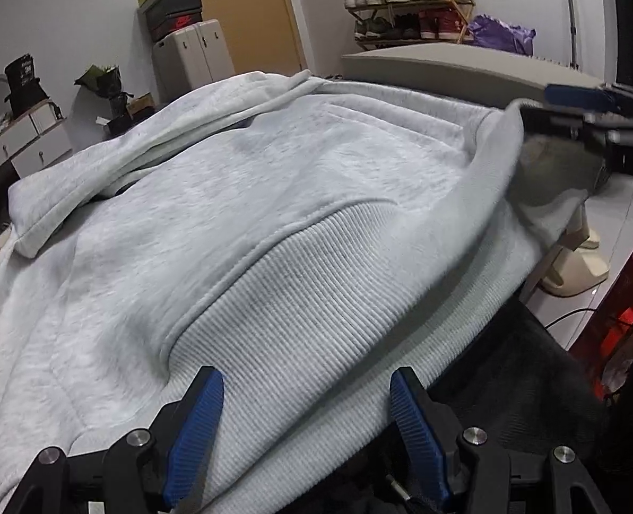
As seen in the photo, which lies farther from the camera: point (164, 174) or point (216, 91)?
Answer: point (216, 91)
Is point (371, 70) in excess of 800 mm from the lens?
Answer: no
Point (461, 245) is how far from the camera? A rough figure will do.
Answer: 125 mm
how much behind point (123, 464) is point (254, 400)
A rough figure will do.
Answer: 39 mm
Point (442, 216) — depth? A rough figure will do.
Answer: 133 mm
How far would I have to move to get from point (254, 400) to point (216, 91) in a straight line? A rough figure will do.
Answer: 441 mm
